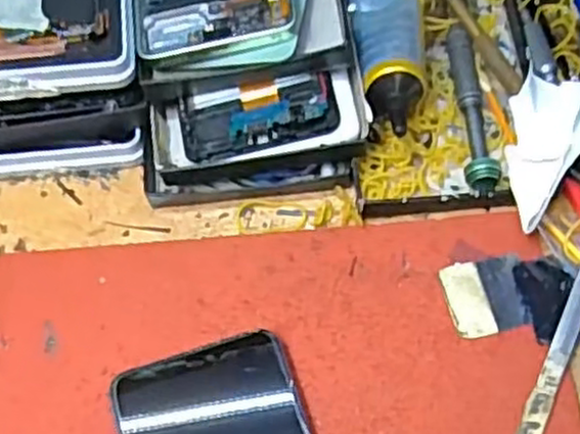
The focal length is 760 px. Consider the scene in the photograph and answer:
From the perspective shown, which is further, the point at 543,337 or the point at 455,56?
the point at 455,56

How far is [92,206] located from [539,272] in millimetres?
211

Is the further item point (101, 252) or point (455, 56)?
point (455, 56)

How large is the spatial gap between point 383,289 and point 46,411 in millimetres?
152

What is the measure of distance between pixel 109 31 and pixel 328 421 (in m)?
0.196

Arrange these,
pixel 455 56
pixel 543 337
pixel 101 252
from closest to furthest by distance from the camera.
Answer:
1. pixel 543 337
2. pixel 101 252
3. pixel 455 56

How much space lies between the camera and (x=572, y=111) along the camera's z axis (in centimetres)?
34.0

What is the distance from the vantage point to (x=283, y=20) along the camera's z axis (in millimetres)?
346

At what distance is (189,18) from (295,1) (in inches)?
1.91

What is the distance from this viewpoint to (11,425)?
316mm

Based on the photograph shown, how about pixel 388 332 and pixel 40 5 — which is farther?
pixel 40 5

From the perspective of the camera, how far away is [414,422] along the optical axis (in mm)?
306

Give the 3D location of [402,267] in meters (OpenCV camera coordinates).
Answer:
(0.051, 0.023, 0.342)

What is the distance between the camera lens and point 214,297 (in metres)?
0.339

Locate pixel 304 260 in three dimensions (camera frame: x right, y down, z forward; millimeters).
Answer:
(7, 20, 345)

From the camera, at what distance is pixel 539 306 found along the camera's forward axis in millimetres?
328

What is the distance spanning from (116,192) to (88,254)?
3.7cm

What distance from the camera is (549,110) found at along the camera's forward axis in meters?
0.345

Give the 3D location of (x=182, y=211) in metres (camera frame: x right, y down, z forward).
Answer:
(-0.051, -0.002, 0.368)

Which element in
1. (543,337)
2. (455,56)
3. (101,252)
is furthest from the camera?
(455,56)

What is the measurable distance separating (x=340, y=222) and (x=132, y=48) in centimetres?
12.1

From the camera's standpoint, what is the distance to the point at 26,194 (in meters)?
0.375

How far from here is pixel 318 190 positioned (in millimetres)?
367
